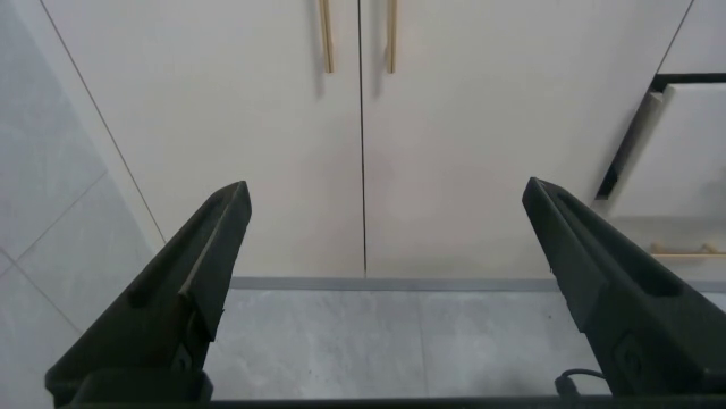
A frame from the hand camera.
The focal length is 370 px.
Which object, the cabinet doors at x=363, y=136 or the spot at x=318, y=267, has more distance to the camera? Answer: The spot at x=318, y=267.
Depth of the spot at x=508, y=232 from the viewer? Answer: 70.0cm.
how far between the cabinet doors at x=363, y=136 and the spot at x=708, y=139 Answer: 53.6cm.
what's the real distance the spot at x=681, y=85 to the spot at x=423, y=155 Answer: 36.8cm.
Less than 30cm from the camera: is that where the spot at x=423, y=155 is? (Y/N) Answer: N.
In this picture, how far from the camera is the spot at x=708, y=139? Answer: 56.5cm.
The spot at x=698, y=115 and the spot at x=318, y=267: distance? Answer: 68.6cm.
